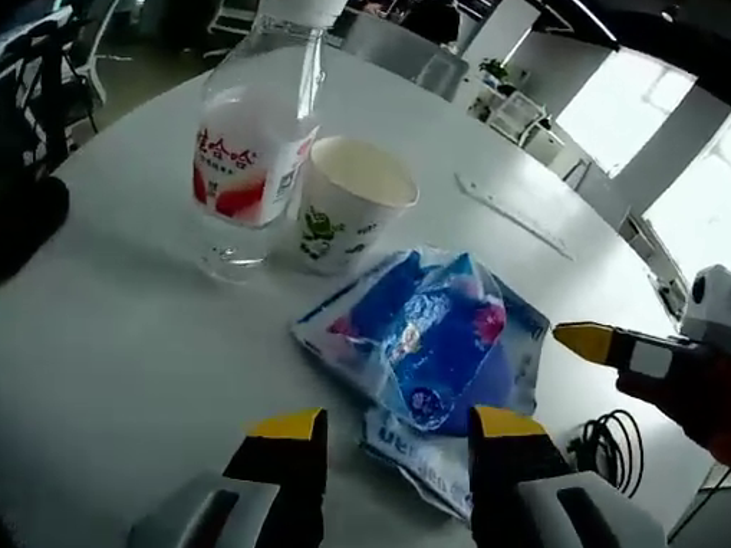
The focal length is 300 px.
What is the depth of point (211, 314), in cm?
15.8
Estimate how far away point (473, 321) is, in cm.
22.0
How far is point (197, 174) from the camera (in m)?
0.113
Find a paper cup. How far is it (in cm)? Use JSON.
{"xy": [342, 202], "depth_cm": 16.3}
